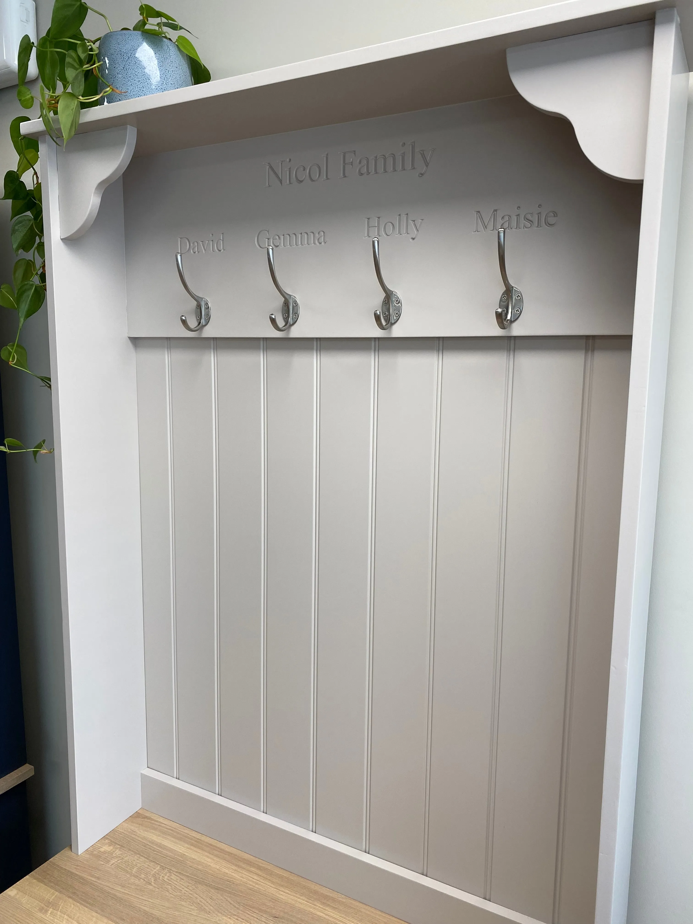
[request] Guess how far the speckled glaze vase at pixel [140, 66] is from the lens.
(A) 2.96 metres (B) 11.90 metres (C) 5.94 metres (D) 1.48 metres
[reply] D
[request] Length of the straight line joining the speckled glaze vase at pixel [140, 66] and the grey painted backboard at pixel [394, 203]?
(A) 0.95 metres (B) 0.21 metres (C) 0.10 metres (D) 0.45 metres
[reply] D
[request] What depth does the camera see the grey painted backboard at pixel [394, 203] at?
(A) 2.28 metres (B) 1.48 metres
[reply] B
